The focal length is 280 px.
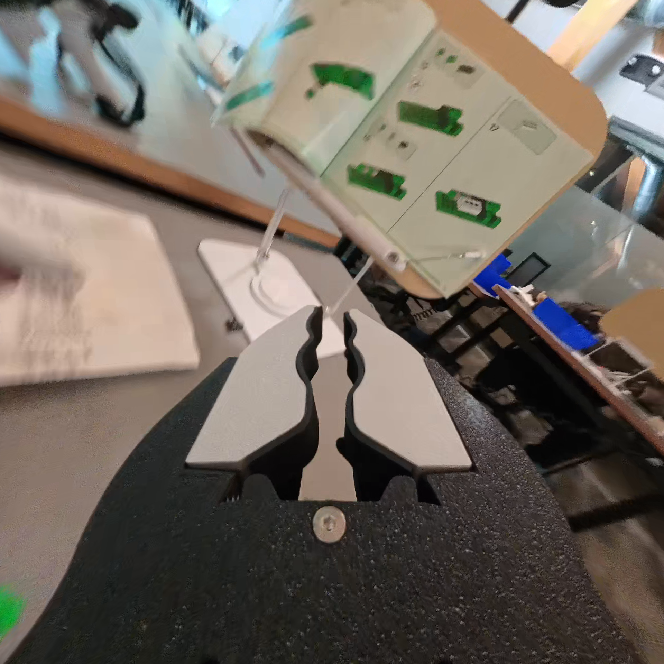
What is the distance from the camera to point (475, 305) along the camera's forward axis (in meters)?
1.76

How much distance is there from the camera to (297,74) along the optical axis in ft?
0.86

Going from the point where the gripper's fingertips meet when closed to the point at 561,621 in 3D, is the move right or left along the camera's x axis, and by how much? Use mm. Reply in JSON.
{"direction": "right", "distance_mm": 32}

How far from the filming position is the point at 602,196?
294.1 cm

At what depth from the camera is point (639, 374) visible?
1.21m

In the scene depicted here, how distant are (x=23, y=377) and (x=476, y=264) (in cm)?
37.4

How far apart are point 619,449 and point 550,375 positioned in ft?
1.18

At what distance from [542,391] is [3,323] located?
1.73 m

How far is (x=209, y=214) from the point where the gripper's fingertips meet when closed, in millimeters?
418

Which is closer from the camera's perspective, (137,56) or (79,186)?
(79,186)

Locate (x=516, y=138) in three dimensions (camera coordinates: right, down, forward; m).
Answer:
(0.177, -0.186, 0.268)

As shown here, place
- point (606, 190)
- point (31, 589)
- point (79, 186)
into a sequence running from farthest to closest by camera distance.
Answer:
point (606, 190) > point (79, 186) > point (31, 589)

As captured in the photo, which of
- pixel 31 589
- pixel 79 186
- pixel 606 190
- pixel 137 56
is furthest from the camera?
pixel 606 190

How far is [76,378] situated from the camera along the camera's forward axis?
0.666ft

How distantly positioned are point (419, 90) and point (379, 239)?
150 mm

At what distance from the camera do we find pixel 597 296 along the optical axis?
280.0cm

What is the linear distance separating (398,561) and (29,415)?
0.797ft

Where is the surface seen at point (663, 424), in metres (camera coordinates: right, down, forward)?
(1.546, 0.431, 1.299)

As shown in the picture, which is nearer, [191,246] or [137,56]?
[191,246]

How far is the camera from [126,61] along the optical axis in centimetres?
36.8

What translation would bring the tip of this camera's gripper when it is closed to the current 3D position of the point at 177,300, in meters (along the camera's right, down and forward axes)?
(-0.157, -0.022, 0.140)

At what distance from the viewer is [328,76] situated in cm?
25.9

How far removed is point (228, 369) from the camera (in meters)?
0.09

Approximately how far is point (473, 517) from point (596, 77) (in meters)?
4.53

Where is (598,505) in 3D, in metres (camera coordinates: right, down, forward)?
(2.295, 1.496, 2.402)

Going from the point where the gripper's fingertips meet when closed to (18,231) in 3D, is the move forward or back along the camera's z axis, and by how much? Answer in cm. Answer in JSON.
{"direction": "forward", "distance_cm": 6.6}
